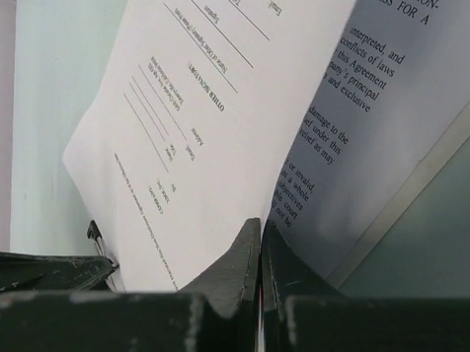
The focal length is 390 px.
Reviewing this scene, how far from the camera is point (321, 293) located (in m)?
0.081

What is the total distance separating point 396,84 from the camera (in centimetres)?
12.5

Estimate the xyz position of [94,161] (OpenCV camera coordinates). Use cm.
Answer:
(-11.8, -1.3, 33.7)

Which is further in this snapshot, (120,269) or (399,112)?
(120,269)

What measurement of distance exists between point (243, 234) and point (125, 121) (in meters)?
0.191

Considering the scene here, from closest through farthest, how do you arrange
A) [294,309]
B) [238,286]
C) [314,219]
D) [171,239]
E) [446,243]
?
[294,309] → [238,286] → [446,243] → [314,219] → [171,239]

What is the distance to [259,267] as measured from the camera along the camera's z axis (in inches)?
4.08

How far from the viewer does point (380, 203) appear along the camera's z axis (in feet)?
0.418

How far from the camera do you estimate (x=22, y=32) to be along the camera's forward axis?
670mm

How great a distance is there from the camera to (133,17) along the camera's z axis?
0.290 meters

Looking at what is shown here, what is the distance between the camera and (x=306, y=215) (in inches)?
5.89

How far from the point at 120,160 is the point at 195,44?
117 mm

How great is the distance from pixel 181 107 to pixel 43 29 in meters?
0.413

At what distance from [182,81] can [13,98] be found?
60.3 cm

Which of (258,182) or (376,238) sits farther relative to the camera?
(258,182)

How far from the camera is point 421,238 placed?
0.116m

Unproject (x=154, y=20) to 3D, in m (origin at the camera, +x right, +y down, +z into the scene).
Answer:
(-0.053, -0.102, 0.261)
